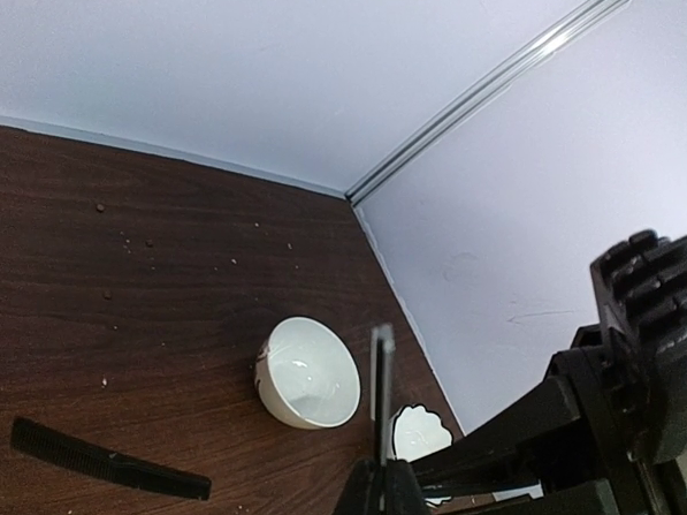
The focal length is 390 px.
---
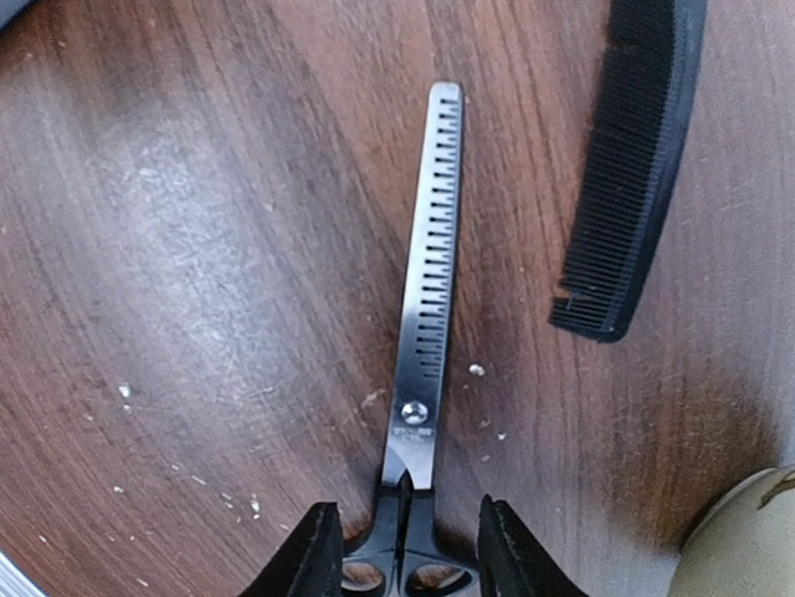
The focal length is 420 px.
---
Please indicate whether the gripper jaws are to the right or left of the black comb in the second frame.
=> left
